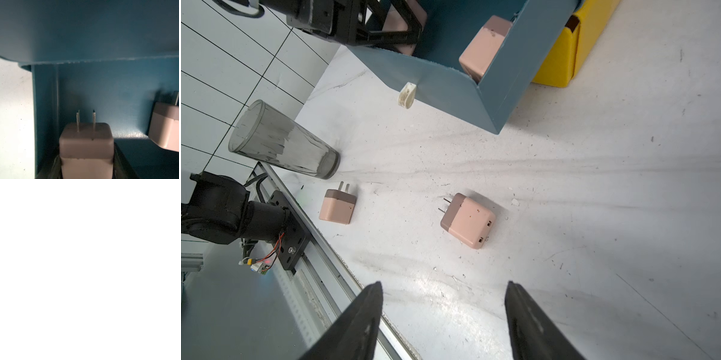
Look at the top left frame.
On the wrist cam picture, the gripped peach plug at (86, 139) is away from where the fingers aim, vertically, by 24 mm up.
